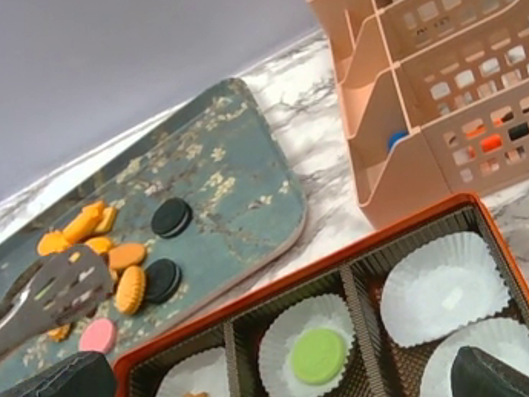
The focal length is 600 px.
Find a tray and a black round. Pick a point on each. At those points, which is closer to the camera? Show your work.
Tray: at (388, 387), depth ≈ 38.6 cm
Black round: at (169, 219), depth ≈ 63.8 cm
Compare the depths: 38.6 < 63.8
Closer: tray
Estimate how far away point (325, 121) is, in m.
0.62
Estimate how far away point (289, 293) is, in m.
0.46
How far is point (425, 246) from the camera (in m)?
0.44
